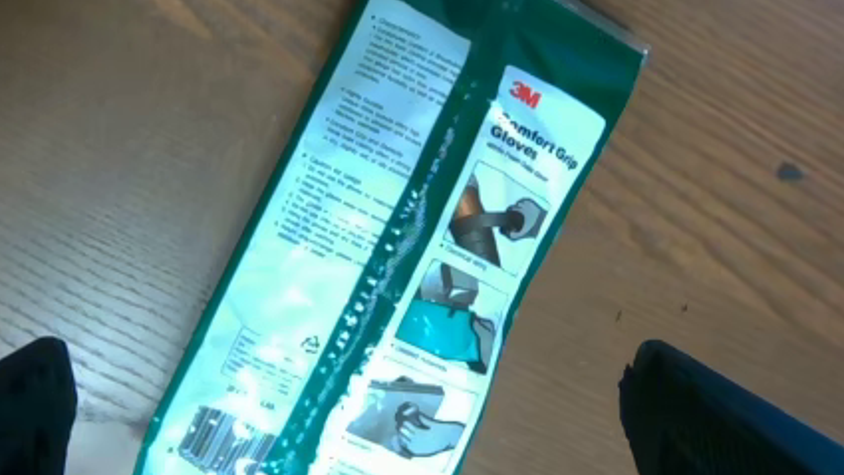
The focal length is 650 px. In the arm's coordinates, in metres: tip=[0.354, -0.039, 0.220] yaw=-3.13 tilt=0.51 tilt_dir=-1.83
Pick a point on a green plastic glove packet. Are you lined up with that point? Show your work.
Green plastic glove packet: pixel (320, 412)
Going straight down, the gripper lands at: (277, 237)
Error right in the picture: about 0.019 m
Error up in the picture: about -0.076 m
Picture right, in the arm's axes = (cos(yaw), sin(yaw)) = (cos(-3.13), sin(-3.13)) = (-1.000, -0.012)
Picture up, in the arm's axes = (-sin(yaw), cos(yaw)) = (0.012, -1.000)
Move = error right * picture right + error up * picture up = 0.019 * (-1.000, -0.012) + (-0.076) * (0.012, -1.000) = (-0.020, 0.076) m
Target = tip + move = (0.354, -0.039) + (-0.020, 0.076) = (0.334, 0.037) m
Distance to move = sqrt((-0.020)^2 + 0.076^2) = 0.079 m
Lined up (within 0.02 m)? 0.079 >= 0.02, so no
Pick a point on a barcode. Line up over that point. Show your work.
Barcode: pixel (227, 446)
Going straight down, the gripper lands at: (277, 237)
Error right in the picture: about -0.020 m
Error up in the picture: about -0.092 m
Picture right, in the arm's axes = (cos(yaw), sin(yaw)) = (cos(-3.13), sin(-3.13)) = (-1.000, -0.012)
Picture up, in the arm's axes = (-sin(yaw), cos(yaw)) = (0.012, -1.000)
Move = error right * picture right + error up * picture up = -0.020 * (-1.000, -0.012) + (-0.092) * (0.012, -1.000) = (0.019, 0.092) m
Target = tip + move = (0.354, -0.039) + (0.019, 0.092) = (0.373, 0.053) m
Distance to move = sqrt(0.019^2 + 0.092^2) = 0.094 m
Lined up to begin with (within 0.02 m)? 0.094 >= 0.02, so no
